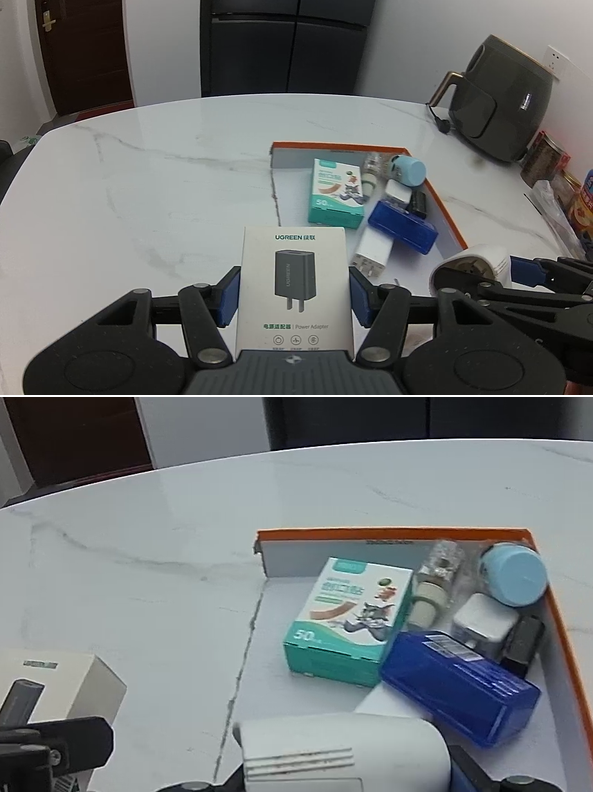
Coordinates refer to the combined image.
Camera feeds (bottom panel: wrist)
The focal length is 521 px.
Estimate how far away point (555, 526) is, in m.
0.503
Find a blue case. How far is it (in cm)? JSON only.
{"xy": [457, 685], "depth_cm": 29.5}
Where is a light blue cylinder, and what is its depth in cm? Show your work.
Pixel: (516, 573)
Opposite edges: (514, 544), (514, 608)
Size in the image = 608 - 544 = 64 px
Real size ≈ 4.5 cm
Distance from the camera = focal length * real size / size in the image = 521 * 4.5 / 64 = 36.6 cm
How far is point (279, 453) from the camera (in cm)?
65.8
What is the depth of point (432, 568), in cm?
39.7
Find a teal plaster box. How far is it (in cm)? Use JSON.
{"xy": [346, 620], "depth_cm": 36.9}
